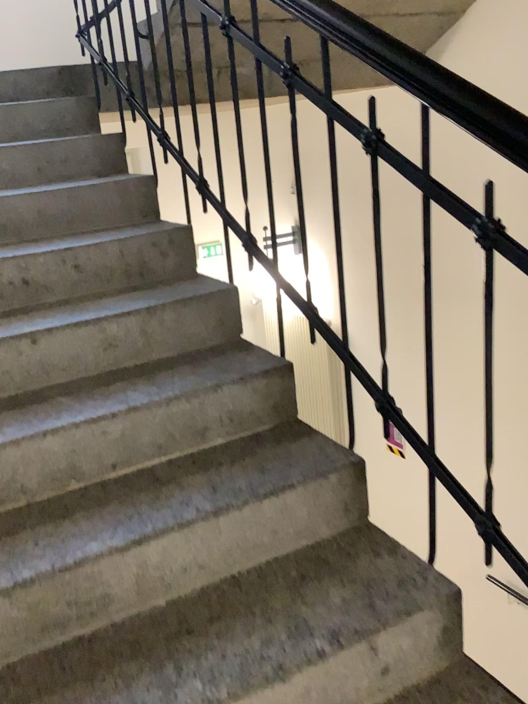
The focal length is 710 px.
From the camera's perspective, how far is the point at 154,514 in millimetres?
1444

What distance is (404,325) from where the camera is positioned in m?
4.64

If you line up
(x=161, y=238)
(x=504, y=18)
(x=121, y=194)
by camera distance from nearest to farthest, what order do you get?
(x=161, y=238), (x=121, y=194), (x=504, y=18)

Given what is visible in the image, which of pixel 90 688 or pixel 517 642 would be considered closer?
pixel 90 688

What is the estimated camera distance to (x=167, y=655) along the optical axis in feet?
4.16

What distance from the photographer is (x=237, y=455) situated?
5.56 feet

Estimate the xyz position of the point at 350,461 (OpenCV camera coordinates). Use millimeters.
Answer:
(194, 245, 1604)

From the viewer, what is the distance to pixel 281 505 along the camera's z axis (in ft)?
4.95

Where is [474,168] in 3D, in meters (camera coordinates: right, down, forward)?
(1.12, -0.98, 3.80)

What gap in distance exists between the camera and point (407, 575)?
1.40 meters

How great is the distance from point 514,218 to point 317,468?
2350mm

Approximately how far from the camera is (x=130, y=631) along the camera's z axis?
1.34 m

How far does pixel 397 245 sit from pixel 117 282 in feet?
9.23

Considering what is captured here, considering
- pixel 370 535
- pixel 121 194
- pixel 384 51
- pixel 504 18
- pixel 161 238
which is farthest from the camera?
pixel 504 18

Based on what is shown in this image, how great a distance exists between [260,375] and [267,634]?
0.68 m

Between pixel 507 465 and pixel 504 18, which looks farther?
pixel 507 465

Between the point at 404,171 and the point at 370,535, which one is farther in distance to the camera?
the point at 370,535

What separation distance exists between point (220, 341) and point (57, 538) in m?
0.79

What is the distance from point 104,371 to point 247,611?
782mm

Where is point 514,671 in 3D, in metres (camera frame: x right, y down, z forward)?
(1.35, 1.73, 3.93)

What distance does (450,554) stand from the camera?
14.9 ft

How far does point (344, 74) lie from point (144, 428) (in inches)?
117

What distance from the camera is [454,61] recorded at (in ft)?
11.8
